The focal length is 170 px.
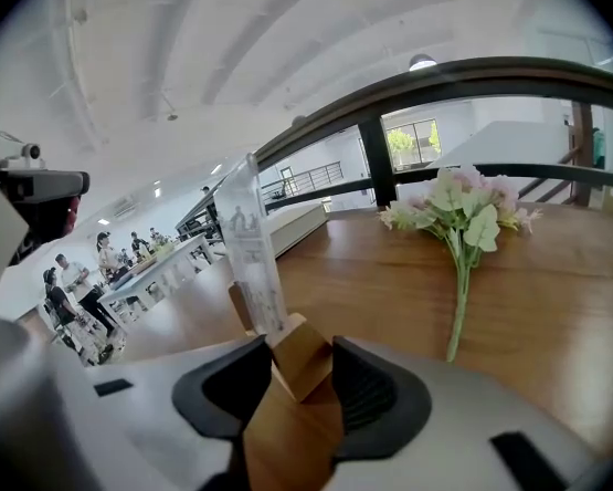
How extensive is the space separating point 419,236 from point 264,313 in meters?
0.23

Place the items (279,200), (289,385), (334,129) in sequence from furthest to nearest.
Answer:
(279,200) > (334,129) > (289,385)

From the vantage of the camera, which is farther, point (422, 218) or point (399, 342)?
point (422, 218)

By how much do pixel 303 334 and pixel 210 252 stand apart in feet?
5.00

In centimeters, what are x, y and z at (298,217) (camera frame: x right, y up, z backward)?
(-1.7, 6.1, -35.6)

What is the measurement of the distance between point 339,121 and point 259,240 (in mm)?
461

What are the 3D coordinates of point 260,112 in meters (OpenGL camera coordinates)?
(-1.365, 3.985, -4.153)

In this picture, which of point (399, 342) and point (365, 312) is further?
point (365, 312)

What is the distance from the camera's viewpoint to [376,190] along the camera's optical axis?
435 mm

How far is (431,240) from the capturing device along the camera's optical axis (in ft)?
0.63

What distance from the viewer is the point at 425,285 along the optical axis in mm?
137

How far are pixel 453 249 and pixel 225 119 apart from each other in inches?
213.49

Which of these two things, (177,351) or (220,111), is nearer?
(177,351)

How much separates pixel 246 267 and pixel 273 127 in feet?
19.16

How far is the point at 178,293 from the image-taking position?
352 mm

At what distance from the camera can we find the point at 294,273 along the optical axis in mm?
246

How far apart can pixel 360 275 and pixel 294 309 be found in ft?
0.28

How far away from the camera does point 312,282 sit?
8.29 inches

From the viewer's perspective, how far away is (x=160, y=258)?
3.448ft

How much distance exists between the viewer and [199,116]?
10.582ft

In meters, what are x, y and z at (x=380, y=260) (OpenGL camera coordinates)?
(0.093, -0.018, -0.199)

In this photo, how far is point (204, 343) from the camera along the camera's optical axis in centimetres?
16.9

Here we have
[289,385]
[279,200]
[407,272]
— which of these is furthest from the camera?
[279,200]
